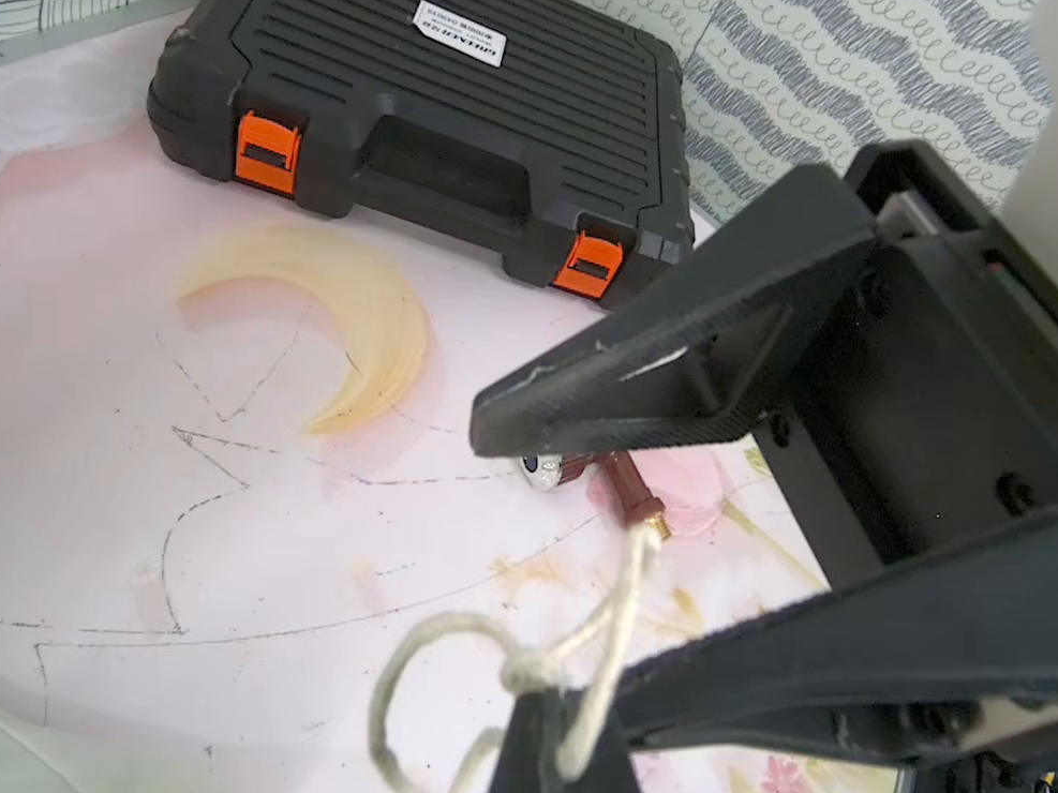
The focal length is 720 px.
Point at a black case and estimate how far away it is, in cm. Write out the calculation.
Position in the image: (522, 154)
Edges: (196, 8), (686, 184)
Apparent size = √((686 - 196)² + (184 - 8)²) = 521 px
True size ≈ 35.4 cm
Distance = focal length × true size / apparent size = 720 × 35.4 / 521 = 48.9 cm
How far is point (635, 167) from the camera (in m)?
0.546
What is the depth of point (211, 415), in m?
0.402
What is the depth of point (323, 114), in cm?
45.1
